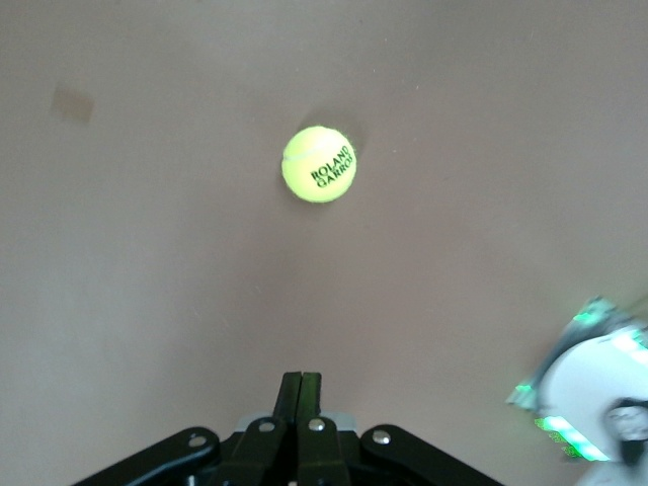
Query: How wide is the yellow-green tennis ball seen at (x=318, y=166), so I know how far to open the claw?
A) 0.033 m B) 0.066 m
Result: B
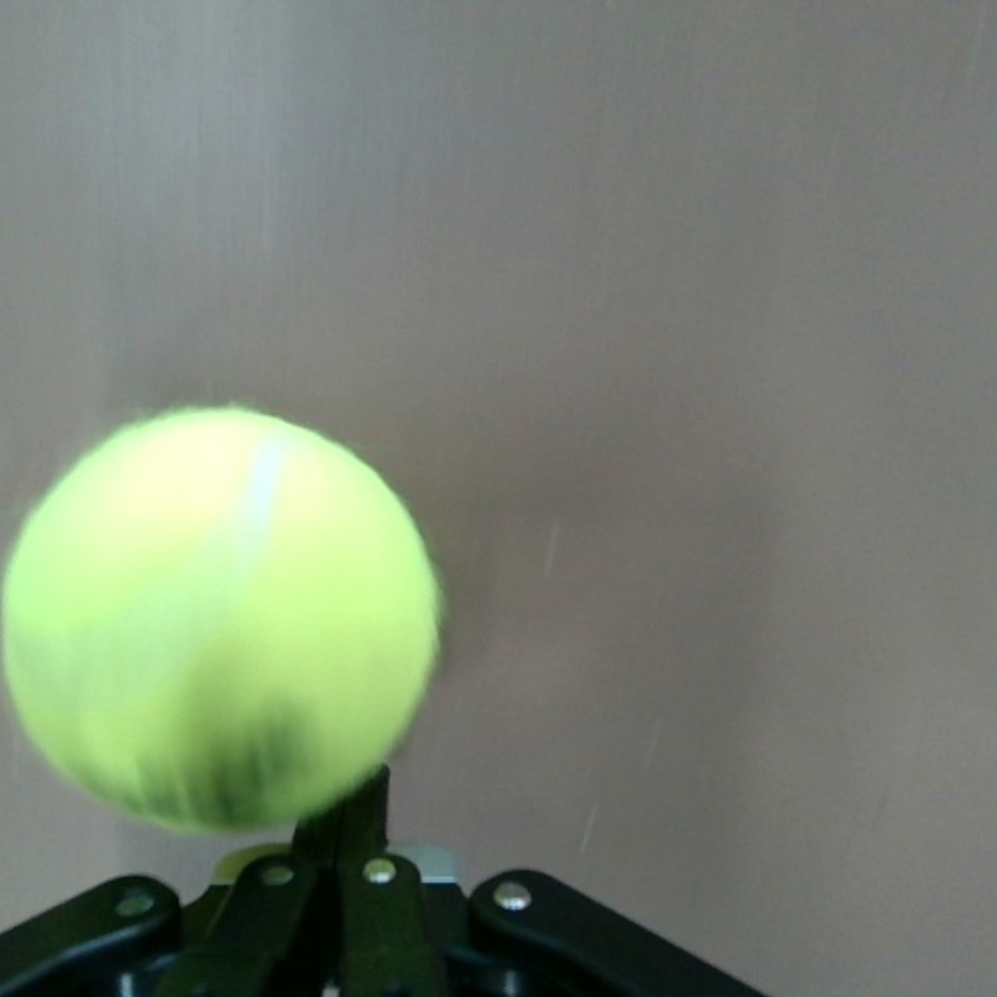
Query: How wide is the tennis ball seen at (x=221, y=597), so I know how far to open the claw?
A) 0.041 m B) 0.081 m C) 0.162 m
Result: B
